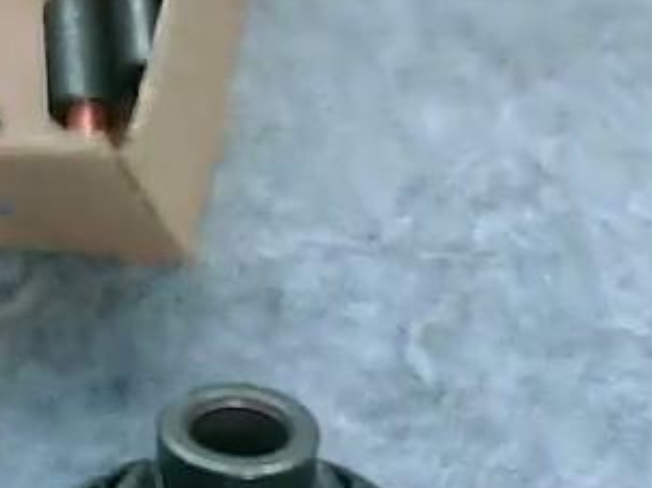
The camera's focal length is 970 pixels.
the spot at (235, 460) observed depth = 9.9 centimetres
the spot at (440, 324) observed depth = 21.1 centimetres
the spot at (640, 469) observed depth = 19.1 centimetres
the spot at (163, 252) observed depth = 22.5 centimetres
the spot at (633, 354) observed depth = 20.1 centimetres
